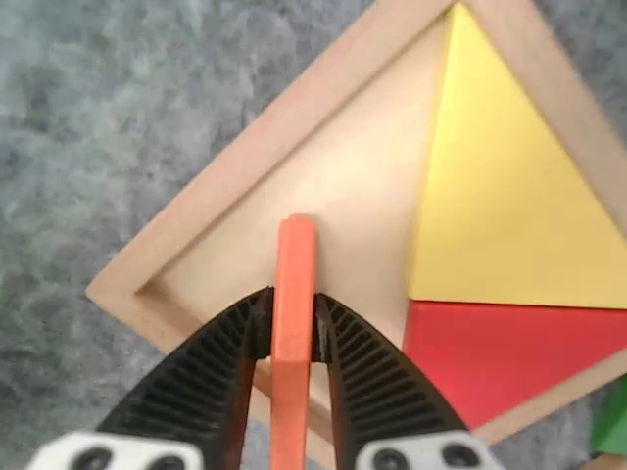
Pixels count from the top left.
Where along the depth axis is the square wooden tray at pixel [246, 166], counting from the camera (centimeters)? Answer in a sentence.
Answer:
Seen from the camera, the square wooden tray at pixel [246, 166] lies at a depth of 10.5 centimeters.
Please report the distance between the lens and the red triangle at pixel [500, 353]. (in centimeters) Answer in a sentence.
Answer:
The camera sees the red triangle at pixel [500, 353] at a depth of 12.5 centimeters.
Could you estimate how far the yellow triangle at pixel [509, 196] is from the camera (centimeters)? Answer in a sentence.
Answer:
The estimated depth of the yellow triangle at pixel [509, 196] from the camera is 10.8 centimeters.
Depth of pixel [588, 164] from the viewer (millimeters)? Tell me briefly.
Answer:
In camera coordinates, pixel [588, 164] has a depth of 103 millimeters.
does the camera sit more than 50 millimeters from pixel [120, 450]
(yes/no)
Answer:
yes
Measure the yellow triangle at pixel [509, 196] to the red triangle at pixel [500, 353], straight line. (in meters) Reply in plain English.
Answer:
Straight-line distance, the yellow triangle at pixel [509, 196] to the red triangle at pixel [500, 353]: 0.047 meters.
